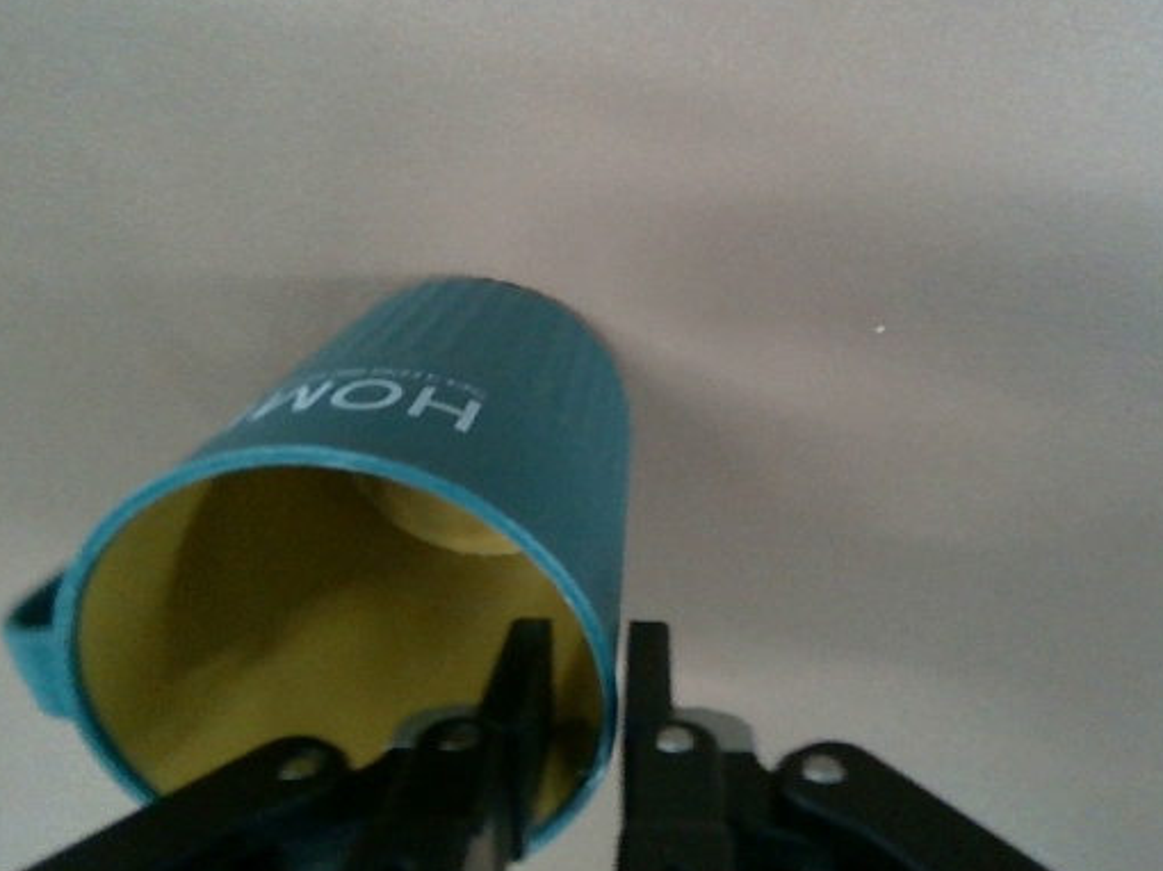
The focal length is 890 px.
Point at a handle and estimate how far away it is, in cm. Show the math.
Pixel: (33, 641)
Edge pixels: (32, 591), (40, 707)
Size in pixels = √((40 − 32)² + (707 − 591)²) = 116 px
Physical size ≈ 1.8 cm
Distance from the camera = focal length × physical size ÷ size in pixels = 890 × 1.8 ÷ 116 = 13.8 cm
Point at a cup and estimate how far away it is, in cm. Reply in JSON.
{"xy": [324, 578], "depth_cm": 19.2}
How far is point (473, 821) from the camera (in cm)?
10.3
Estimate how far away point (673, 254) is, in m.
0.200
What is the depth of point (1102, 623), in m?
0.231
